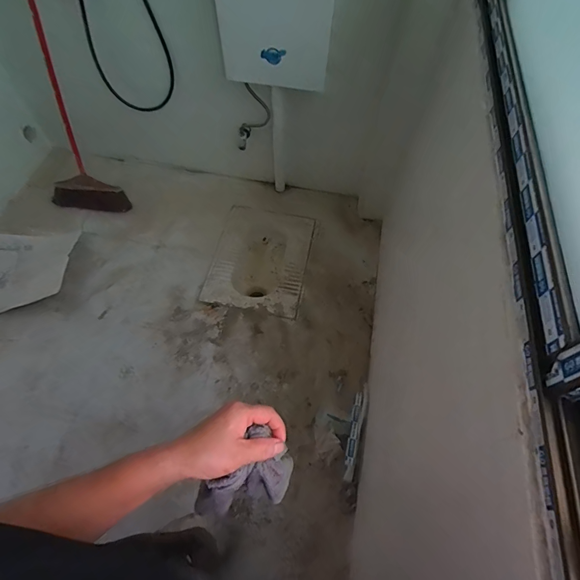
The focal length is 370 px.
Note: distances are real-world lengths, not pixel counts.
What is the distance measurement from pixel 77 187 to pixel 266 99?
34.40 inches

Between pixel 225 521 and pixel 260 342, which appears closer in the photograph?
pixel 225 521

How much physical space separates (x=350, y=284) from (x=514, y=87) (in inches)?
39.64

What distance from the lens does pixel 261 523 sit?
1.135m

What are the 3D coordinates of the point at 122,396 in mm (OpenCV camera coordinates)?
(-591, 377, 1299)

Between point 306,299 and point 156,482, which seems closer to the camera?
point 156,482

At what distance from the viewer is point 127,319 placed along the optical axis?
1.469 metres

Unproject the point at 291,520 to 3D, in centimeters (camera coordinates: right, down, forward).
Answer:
(0.5, 69.9, 111.7)

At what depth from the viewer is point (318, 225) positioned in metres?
1.729

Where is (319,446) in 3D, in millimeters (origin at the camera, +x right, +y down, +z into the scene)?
(100, 525, 1232)

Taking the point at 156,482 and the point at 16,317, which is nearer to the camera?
the point at 156,482

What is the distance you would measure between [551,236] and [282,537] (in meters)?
1.090

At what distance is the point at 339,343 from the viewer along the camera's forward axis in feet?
4.691

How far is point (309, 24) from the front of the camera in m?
1.337

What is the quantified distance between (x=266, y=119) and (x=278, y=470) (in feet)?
4.738

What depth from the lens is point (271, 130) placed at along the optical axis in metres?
1.577

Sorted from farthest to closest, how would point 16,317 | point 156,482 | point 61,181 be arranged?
1. point 61,181
2. point 16,317
3. point 156,482

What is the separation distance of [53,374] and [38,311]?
328mm

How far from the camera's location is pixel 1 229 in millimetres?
1675

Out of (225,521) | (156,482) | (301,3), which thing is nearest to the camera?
(156,482)

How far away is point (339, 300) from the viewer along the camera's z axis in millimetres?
1514

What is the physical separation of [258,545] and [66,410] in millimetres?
767

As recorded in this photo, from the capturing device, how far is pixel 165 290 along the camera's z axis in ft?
5.084
